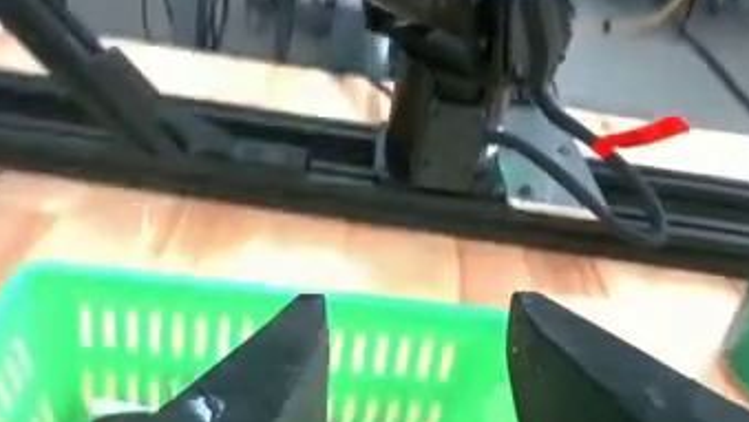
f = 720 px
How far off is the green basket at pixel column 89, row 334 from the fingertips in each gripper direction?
To get to the green basket: 9.6 cm to the left, 5.8 cm down and 9.7 cm forward.

